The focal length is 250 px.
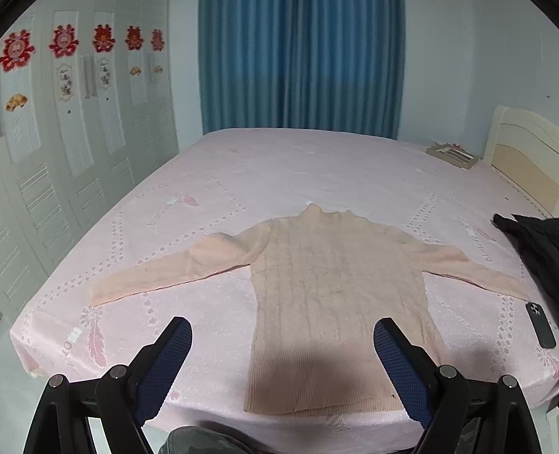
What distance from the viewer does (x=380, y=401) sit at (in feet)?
0.883

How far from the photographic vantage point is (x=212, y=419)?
27.1cm

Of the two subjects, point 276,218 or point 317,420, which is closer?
point 317,420

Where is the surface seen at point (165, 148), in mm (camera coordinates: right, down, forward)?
(-1159, -830, 2275)

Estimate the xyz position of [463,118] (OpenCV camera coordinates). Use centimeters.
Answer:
(184.0, -116.7, 183.2)

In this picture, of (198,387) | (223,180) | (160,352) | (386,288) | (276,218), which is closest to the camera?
(160,352)

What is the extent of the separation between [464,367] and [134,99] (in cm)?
244.2

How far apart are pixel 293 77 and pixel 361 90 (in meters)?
0.619

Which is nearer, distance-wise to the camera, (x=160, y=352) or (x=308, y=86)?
(x=160, y=352)

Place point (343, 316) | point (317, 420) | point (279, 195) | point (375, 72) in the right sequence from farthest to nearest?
point (375, 72)
point (279, 195)
point (343, 316)
point (317, 420)

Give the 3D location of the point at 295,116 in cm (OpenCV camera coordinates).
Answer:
(14.5, -102.2, 211.7)

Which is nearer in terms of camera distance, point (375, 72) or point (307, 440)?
point (307, 440)

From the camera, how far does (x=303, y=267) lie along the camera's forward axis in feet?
1.669

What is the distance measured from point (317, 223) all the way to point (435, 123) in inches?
87.02

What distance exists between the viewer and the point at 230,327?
0.391 m

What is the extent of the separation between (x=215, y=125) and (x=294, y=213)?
6.507 ft

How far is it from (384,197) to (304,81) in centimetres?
166.2

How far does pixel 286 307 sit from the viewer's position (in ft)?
1.394

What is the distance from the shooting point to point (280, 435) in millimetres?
270

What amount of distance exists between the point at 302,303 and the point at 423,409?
382 millimetres

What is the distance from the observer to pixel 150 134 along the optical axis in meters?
1.972

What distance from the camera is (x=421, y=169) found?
3.632 ft

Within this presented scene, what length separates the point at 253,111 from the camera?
2186 mm
